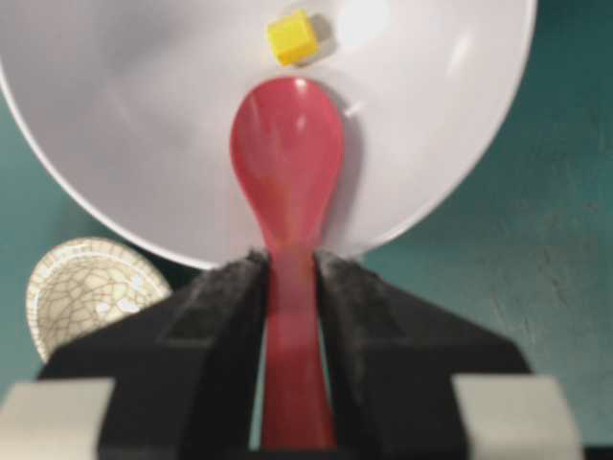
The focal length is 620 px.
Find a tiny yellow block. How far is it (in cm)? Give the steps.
Pixel: (292, 37)
Edge pixels: (282, 18), (302, 58)
Apparent size = √((302 - 282)² + (58 - 18)²) = 45 px
True size ≈ 1.4 cm
Distance = focal length · true size / apparent size = 620 · 1.4 / 45 = 19.3 cm
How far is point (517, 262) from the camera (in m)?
0.239
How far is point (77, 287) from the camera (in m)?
0.247
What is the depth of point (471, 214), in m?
0.236
